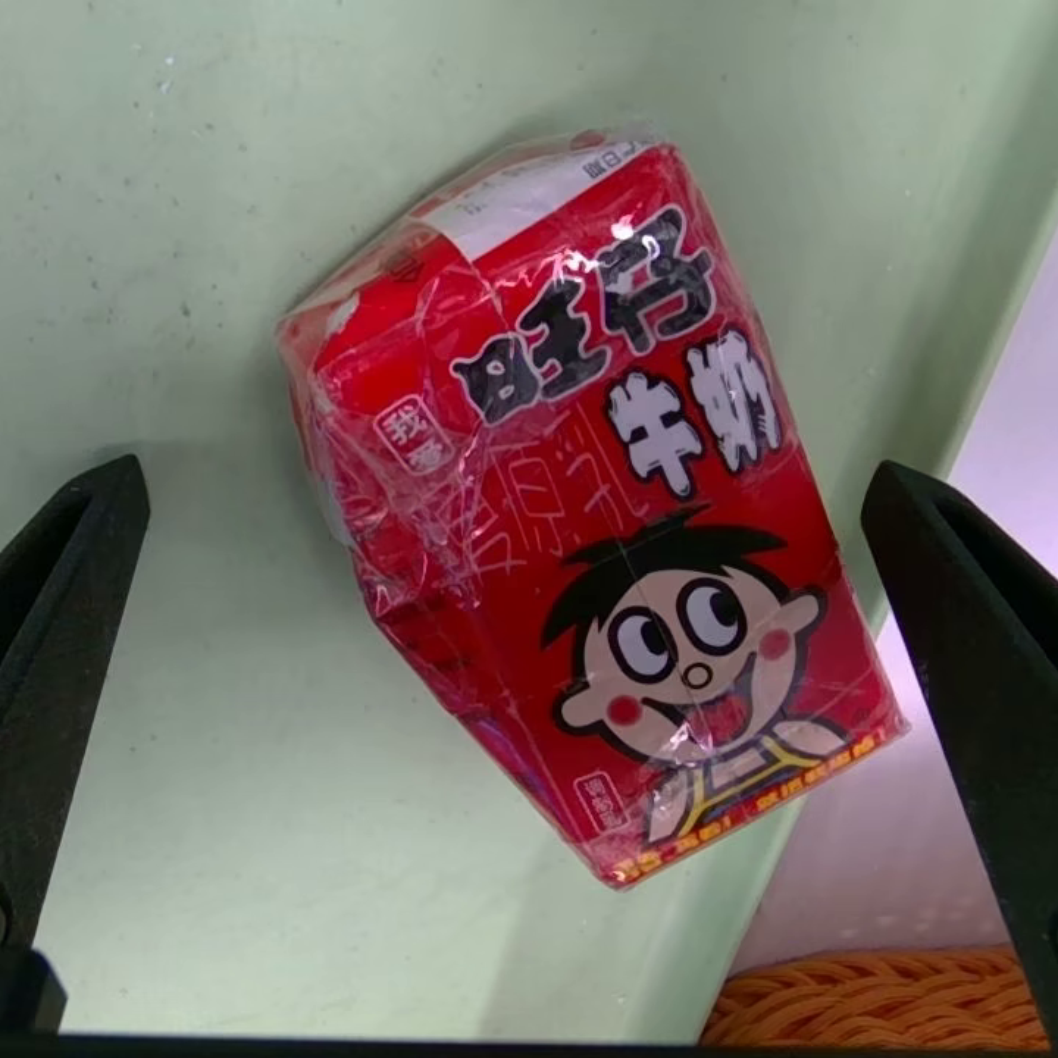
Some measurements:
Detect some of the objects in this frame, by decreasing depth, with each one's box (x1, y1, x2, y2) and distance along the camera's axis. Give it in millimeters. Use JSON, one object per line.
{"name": "orange rope", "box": [701, 946, 1048, 1051], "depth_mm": 205}
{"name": "red milk carton", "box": [279, 132, 904, 886], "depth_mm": 109}

